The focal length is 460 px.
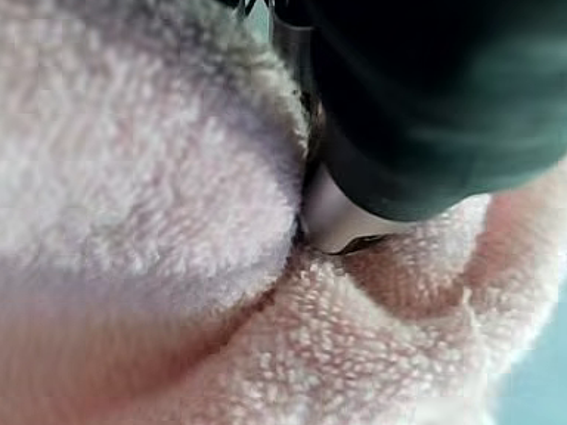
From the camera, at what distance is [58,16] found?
8.3cm

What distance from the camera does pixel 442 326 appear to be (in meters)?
0.084

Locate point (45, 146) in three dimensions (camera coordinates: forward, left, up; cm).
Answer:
(9.3, 4.8, 1.3)

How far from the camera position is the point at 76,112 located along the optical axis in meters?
0.092

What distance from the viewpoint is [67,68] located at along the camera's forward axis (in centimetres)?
8.8

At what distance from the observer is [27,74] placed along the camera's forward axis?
87 millimetres

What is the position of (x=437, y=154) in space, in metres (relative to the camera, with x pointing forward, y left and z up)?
(0.072, -0.024, 0.009)

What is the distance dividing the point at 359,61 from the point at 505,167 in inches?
1.15

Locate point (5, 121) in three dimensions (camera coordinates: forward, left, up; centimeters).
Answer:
(8.9, 5.4, 1.8)

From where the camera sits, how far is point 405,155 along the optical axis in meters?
0.075

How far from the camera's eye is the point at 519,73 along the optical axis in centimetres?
5.5

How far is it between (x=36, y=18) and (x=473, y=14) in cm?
7.3

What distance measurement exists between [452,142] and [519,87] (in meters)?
0.014

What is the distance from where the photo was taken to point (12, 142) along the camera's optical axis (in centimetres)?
9.2

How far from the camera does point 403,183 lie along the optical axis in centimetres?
8.1
